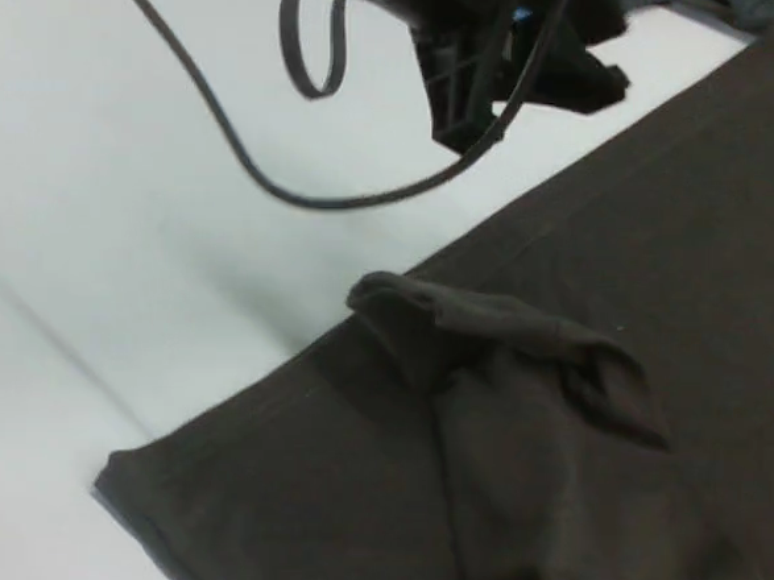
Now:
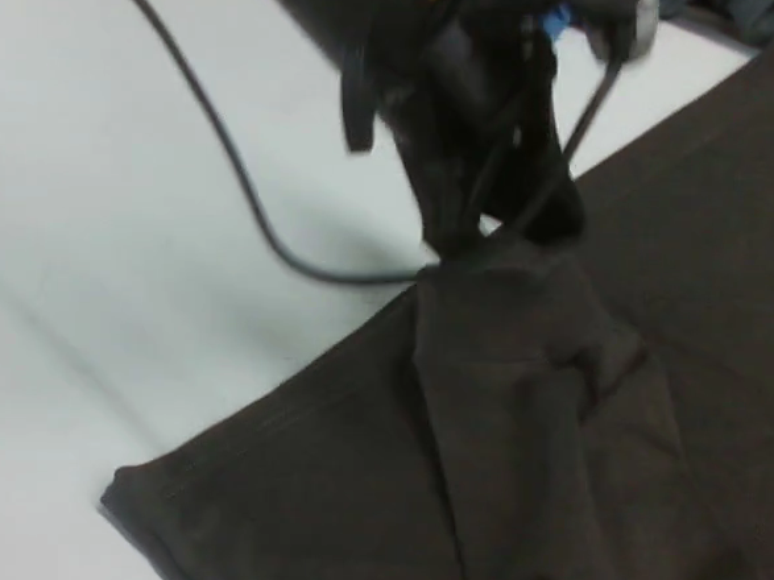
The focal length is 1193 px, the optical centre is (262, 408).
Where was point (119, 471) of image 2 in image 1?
[113, 455]
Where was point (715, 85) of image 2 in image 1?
[711, 71]
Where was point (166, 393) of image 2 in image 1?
[159, 378]
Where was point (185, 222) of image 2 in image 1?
[178, 205]
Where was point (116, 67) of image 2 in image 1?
[110, 49]
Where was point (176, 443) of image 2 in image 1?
[169, 428]
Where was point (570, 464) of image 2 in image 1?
[563, 452]
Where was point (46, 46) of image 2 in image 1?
[39, 27]
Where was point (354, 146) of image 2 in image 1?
moved
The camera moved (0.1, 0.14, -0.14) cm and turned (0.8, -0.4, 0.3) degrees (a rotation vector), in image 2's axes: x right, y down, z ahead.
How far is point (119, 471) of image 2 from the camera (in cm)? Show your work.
Same point in image 1: (113, 455)
Lens distortion: small
Corrected for the turn = (113, 455) rotated by (-0.8, 0.4, -0.3) degrees = (122, 472)
Disparity in x = 122 - 119 = 3 px, too small to triangulate
Estimated depth ≈ 55.8 cm
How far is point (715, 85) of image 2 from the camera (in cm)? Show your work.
Same point in image 1: (711, 71)
Lens distortion: small
Corrected for the turn = (711, 71) rotated by (-0.8, 0.4, -0.3) degrees = (717, 86)
Disparity in x = 717 - 715 = 2 px, too small to triangulate
Estimated depth ≈ 70.3 cm
